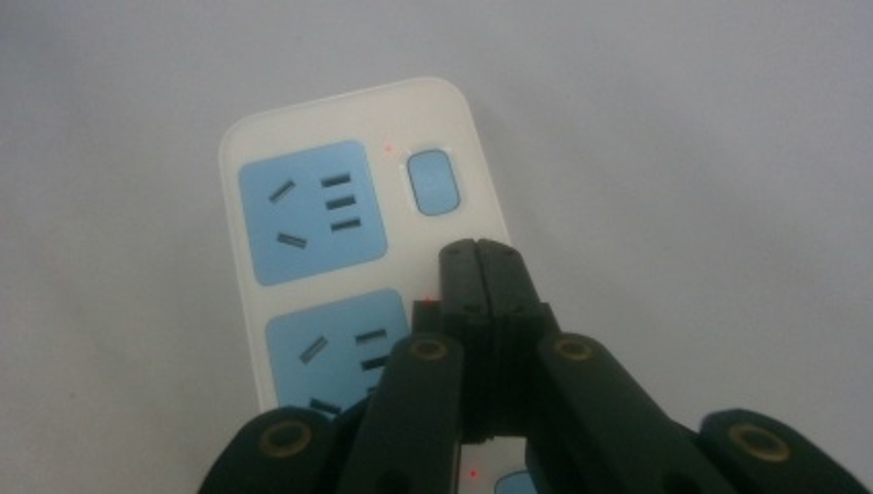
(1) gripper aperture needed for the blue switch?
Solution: 0.5 inches
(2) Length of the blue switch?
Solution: 0.7 inches
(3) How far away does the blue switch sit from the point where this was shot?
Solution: 4.7 inches
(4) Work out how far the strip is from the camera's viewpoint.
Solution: 4.9 inches
